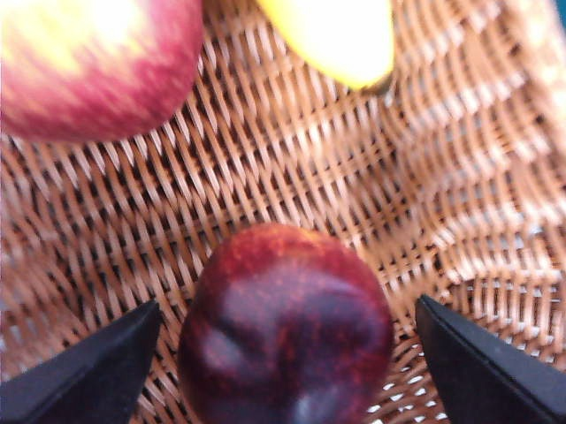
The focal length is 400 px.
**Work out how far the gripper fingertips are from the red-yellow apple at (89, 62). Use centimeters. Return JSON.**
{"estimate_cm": 8.4}

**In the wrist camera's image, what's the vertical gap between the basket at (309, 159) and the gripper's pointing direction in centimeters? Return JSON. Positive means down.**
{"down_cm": -3.6}

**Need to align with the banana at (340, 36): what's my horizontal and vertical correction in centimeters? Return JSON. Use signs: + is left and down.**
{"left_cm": -1.5, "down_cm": -7.8}

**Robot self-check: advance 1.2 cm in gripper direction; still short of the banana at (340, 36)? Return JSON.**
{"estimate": true}

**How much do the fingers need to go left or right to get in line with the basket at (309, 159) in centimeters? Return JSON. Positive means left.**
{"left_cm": -0.7}

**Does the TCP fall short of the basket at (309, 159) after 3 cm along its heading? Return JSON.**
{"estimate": true}

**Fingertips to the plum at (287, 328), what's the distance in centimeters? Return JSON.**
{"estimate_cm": 3.1}

